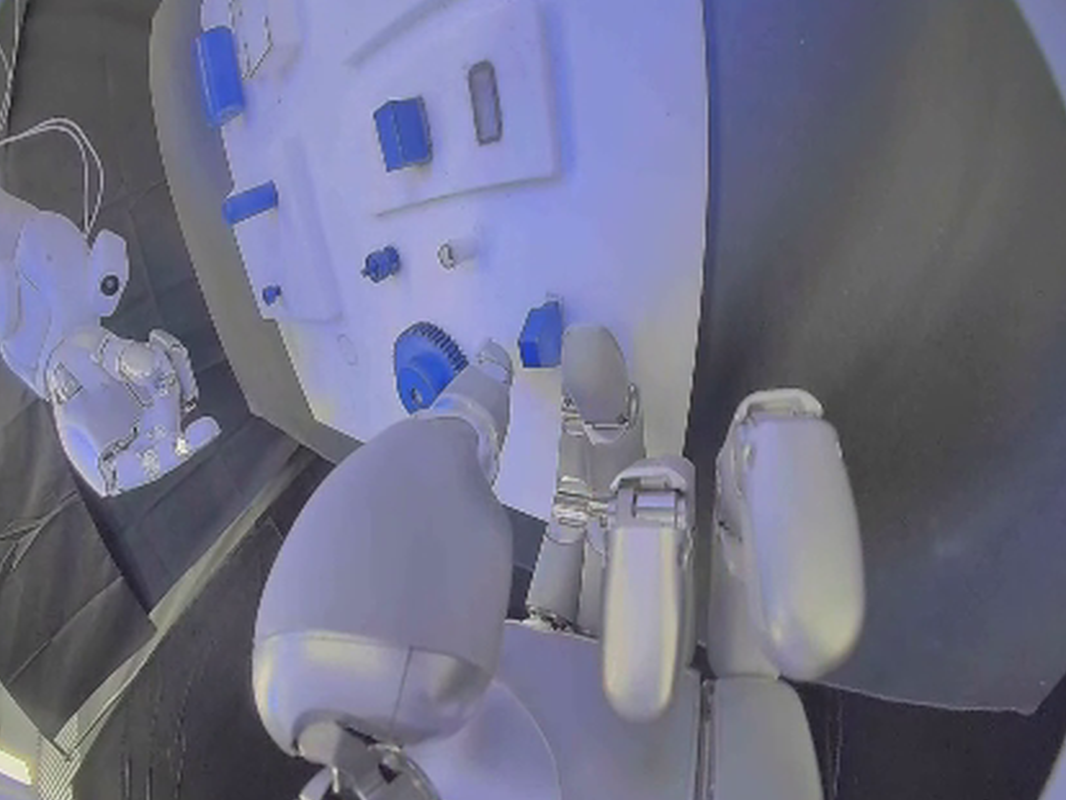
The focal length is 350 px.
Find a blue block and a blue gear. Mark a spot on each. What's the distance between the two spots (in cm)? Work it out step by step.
Blue block: pixel (400, 122), depth ≈ 11.3 cm
Blue gear: pixel (426, 358), depth ≈ 19.1 cm
Offset in the image plane ≈ 6.6 cm
Depth offset = 19.1 - 11.3 = 7.8 cm
Straight-line distance = √(offset in the image plane² + depth offset²) = √(6.6² + 7.8²) = 10.2 cm
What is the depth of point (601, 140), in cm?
10.2
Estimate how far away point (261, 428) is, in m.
1.09
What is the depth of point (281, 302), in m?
0.26
